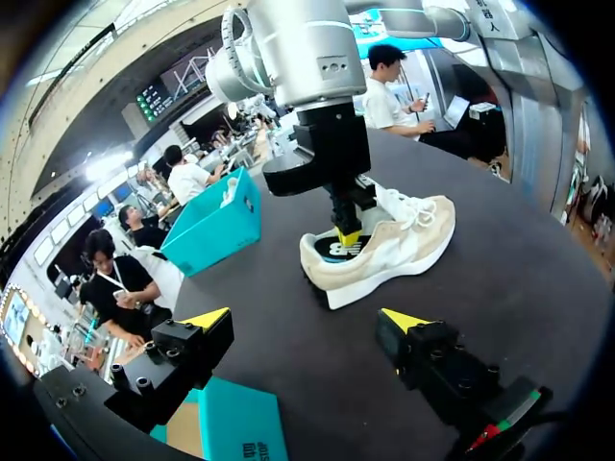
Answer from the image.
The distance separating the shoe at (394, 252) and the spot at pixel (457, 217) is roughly 197 millimeters.
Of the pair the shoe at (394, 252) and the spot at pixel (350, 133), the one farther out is the shoe at (394, 252).
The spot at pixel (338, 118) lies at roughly 172 millimeters from the camera.
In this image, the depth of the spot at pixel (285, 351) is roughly 289 millimeters.
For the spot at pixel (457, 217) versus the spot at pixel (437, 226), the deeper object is the spot at pixel (457, 217).
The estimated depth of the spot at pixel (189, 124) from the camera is 4730 millimeters.
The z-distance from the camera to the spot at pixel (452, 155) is 470 millimeters.
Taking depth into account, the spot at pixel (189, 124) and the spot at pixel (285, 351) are 6637 millimeters apart.
